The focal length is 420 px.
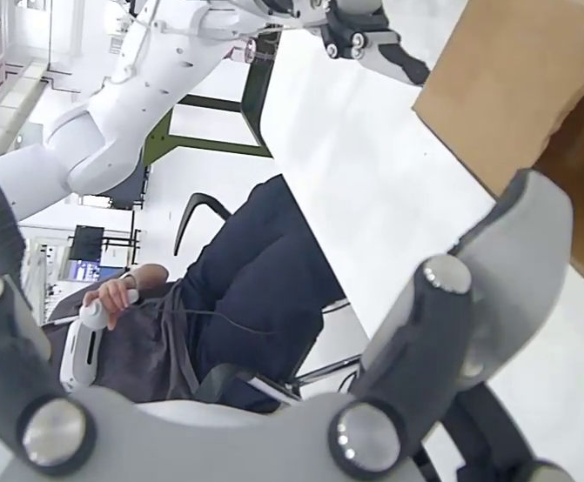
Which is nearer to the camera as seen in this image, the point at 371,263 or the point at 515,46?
the point at 515,46

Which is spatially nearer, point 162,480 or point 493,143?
point 162,480

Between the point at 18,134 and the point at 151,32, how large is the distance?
258.64 inches

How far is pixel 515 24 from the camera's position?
0.175 m

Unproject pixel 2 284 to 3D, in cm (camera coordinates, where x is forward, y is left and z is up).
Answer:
(7.2, 5.4, -0.9)

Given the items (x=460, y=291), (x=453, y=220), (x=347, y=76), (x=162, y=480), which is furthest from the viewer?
(x=347, y=76)

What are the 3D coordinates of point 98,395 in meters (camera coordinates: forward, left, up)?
(0.064, 0.030, -0.024)

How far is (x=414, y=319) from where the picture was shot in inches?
3.10

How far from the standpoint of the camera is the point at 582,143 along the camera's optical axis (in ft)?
0.717

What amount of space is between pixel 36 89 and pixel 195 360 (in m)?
6.419

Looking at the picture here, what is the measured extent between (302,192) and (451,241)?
26.2 cm

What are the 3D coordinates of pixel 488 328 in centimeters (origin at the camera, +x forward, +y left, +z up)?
(8.4, -3.5, -1.5)

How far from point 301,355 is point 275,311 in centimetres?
11.7

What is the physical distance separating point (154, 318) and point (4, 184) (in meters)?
0.660

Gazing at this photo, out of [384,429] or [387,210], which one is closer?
[384,429]

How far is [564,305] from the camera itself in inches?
10.05

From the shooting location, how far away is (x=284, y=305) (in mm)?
837

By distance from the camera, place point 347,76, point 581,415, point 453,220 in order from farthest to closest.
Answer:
1. point 347,76
2. point 453,220
3. point 581,415

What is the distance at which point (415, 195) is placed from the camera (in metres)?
0.366

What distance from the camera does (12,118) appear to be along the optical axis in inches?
210.25

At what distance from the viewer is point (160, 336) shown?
100.5 cm

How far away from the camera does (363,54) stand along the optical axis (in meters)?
0.252
